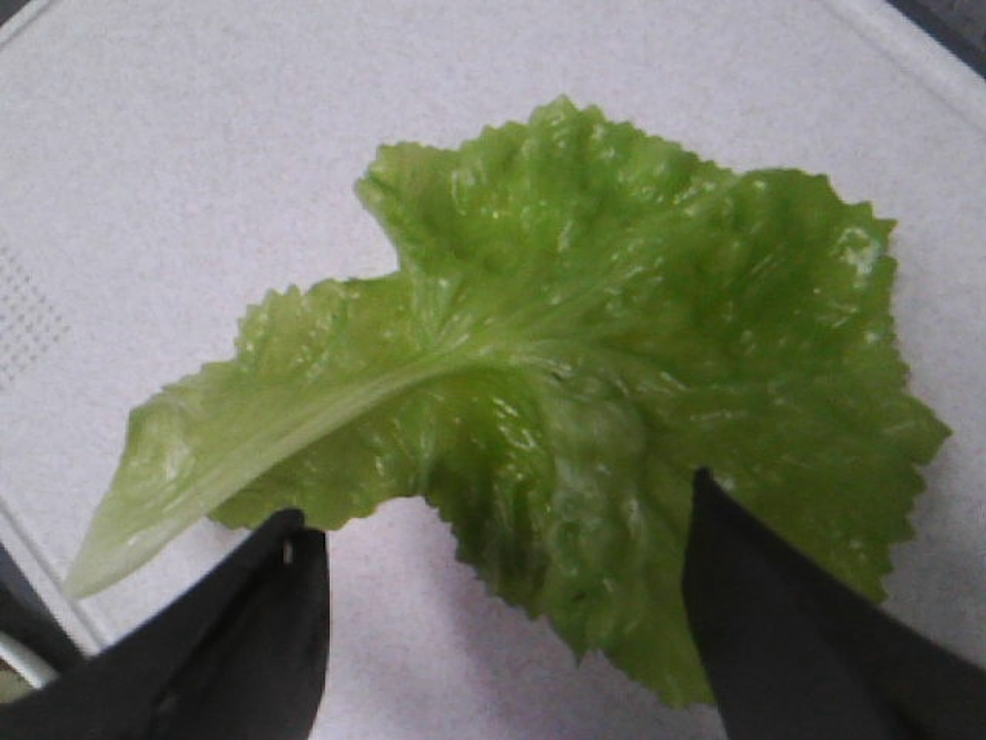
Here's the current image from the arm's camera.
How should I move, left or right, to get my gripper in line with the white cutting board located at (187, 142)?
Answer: My answer: left.
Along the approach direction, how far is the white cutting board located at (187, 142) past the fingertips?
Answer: That'd be 4.0 in.
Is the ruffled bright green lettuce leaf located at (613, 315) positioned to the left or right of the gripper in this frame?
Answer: Should be right.
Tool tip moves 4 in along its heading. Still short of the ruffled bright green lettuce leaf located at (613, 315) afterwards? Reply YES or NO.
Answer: NO
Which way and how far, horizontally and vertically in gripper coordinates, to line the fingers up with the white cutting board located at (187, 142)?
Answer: In the gripper frame, pointing the fingers straight at the white cutting board located at (187, 142) calls for a shift of 3.2 in left and 2.1 in up.
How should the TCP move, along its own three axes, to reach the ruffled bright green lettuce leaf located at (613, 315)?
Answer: It's 0.9 in right, 0.9 in up and 2.0 in forward.
